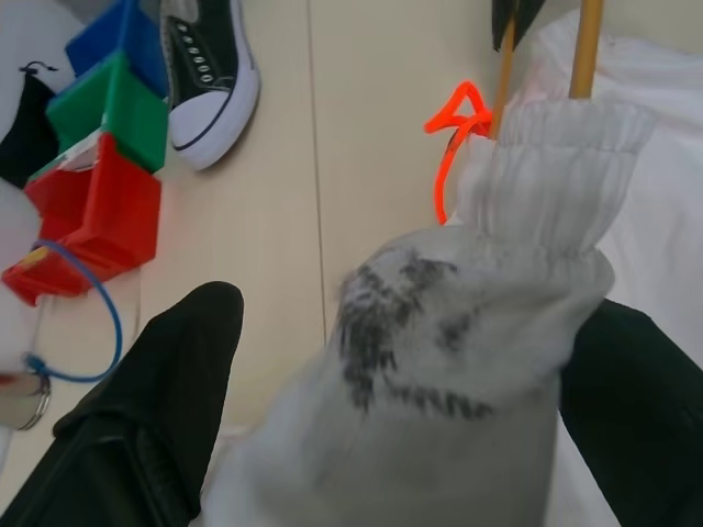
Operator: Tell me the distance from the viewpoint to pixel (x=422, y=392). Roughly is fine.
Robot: Approx. 7 centimeters
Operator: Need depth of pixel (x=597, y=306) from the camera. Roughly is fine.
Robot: Approx. 7 centimeters
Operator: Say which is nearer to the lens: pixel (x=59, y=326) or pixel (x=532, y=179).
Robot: Pixel (x=532, y=179)
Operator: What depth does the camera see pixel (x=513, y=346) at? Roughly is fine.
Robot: Approx. 7 centimeters
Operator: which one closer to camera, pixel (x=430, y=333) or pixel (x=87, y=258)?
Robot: Pixel (x=430, y=333)
